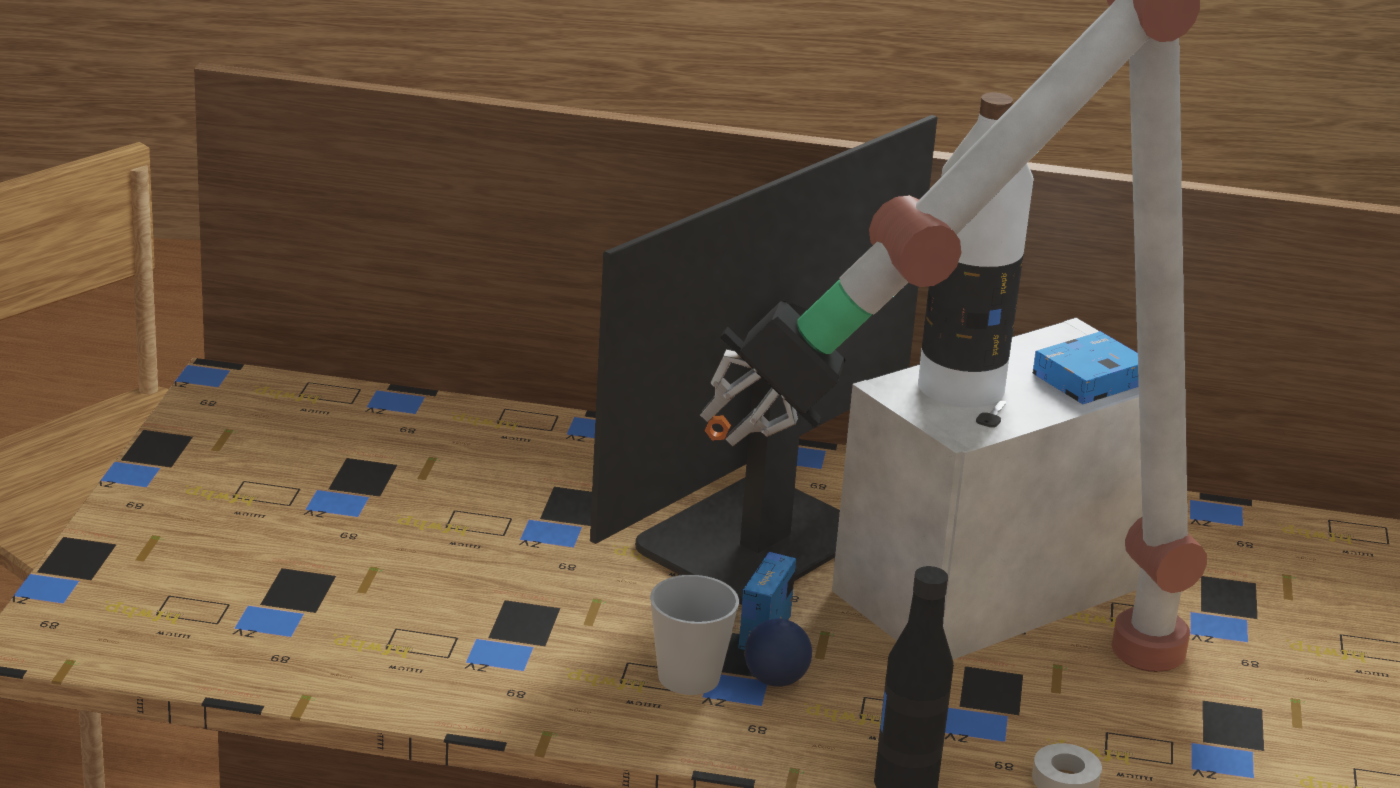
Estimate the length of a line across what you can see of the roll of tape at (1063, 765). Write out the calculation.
Real size ~ 6.5 cm
Edge pixels: (1033, 765), (1101, 765)
Size in pixels = 1101 - 1033 = 68 px
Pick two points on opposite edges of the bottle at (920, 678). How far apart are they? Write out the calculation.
Real size ~ 6.0 cm
Edge pixels: (886, 674), (951, 682)
Size in pixels = sqrt((951 - 886)**2 + (682 - 674)**2) = 65 px
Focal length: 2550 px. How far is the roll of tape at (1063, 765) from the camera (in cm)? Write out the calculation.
Depth = focal length * real size / size in pixels = 2550 * 6.5 / 68 = 243.8 cm
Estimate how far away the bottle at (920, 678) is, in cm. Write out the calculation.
Depth = focal length * real size / size in pixels = 2550 * 6.0 / 65 = 235.4 cm
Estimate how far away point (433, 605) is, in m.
2.61
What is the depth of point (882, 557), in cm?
258.7
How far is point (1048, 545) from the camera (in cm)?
258.9
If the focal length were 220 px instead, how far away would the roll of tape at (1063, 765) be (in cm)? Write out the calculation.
Depth = focal length * real size / size in pixels = 220 * 6.5 / 68 = 21.0 cm
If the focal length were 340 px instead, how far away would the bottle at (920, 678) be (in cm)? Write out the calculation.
Depth = focal length * real size / size in pixels = 340 * 6.0 / 65 = 31.4 cm
